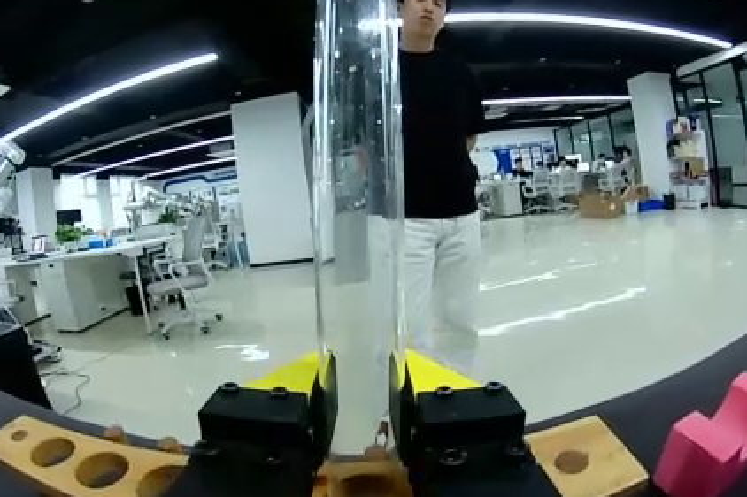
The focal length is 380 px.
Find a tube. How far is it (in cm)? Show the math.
Pixel: (358, 160)
Endpoints: (311, 190), (402, 189)
Size in pixels = √((402 - 311)² + (190 - 189)²) = 91 px
Actual size ≈ 2.1 cm
Distance = focal length · actual size / size in pixels = 380 · 2.1 / 91 = 8.8 cm
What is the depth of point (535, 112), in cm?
553.8
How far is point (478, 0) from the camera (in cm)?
332.9
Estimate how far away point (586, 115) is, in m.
5.498
